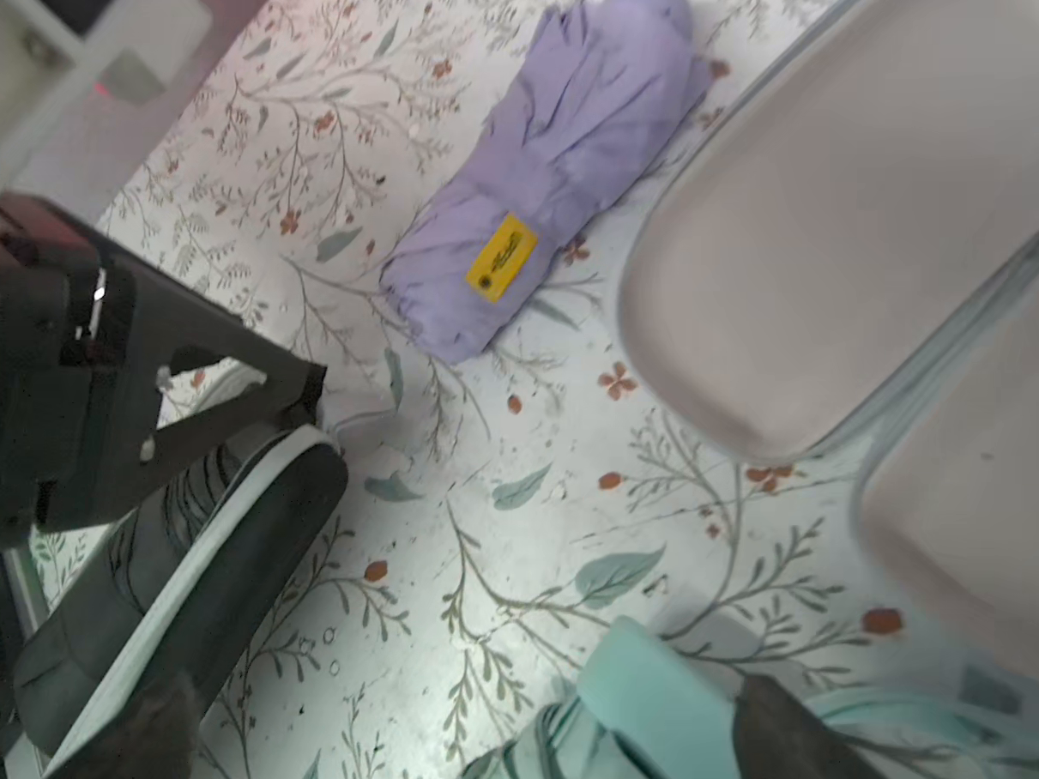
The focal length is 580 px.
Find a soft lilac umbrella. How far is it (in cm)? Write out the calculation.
Location: (601, 96)
Opposite edges: (488, 119), (604, 208)
Span in the image = sqrt((604 - 488)^2 + (208 - 119)^2) = 146 px
True span ≈ 5.9 cm
Depth = focal length * true span / span in the image = 580 * 5.9 / 146 = 23.4 cm
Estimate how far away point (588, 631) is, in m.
0.190
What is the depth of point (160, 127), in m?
0.561
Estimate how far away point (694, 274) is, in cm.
18.6
